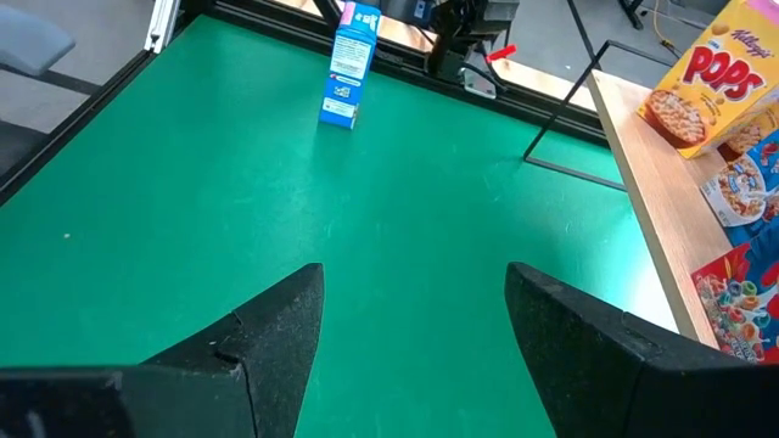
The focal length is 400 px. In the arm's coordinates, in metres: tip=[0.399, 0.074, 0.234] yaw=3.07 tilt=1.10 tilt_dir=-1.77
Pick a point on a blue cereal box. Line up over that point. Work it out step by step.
Blue cereal box: pixel (739, 192)
Where the gripper would land: below the picture
Gap right in the picture ≈ 0.301 m
Gap up in the picture ≈ 0.168 m
Picture right, in the arm's axes = (cos(yaw), sin(yaw)) = (cos(3.07), sin(3.07)) = (-0.997, 0.072)
Picture up, in the arm's axes = (-sin(yaw), cos(yaw)) = (-0.072, -0.997)
Move = gap right × picture right + gap up × picture up = 0.301 × (-0.997, 0.072) + 0.168 × (-0.072, -0.997) = (-0.312, -0.146) m
Target = tip + move = (0.399, 0.074) + (-0.312, -0.146) = (0.087, -0.072) m
Distance to move = √((-0.312)² + (-0.146)²) = 0.344 m
Lined up before the move (within 0.02 m)? 0.344 ≥ 0.02, so no
